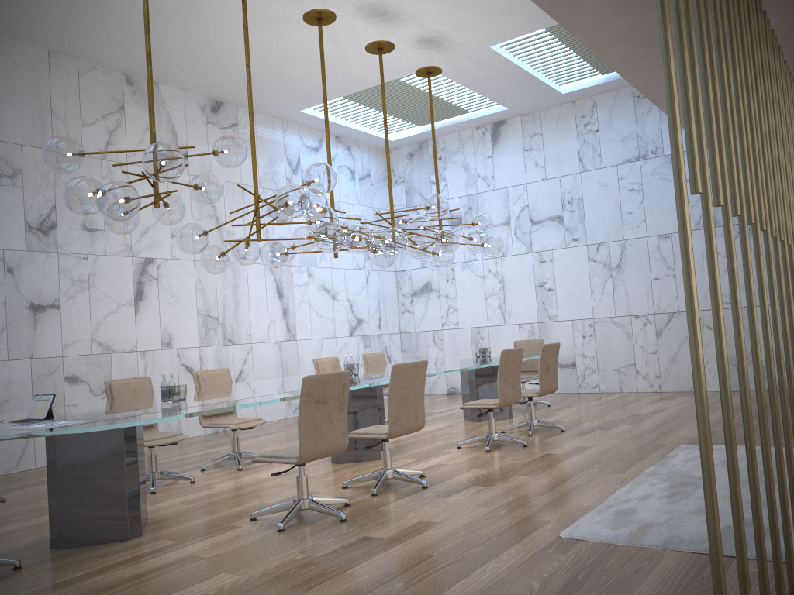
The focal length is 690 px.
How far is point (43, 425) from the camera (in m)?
4.068
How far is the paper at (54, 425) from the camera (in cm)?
402.0
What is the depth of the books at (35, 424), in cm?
413.8
